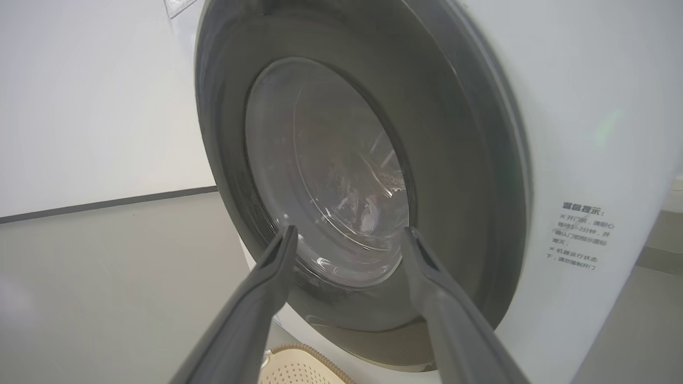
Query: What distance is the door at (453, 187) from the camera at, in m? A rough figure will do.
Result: 0.18 metres
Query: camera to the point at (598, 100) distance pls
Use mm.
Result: 134 millimetres
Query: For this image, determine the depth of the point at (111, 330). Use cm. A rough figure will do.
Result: 76 centimetres
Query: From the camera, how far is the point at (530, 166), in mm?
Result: 170 millimetres
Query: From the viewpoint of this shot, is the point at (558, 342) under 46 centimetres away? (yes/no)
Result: yes
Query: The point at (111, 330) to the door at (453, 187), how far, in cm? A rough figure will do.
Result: 103 centimetres
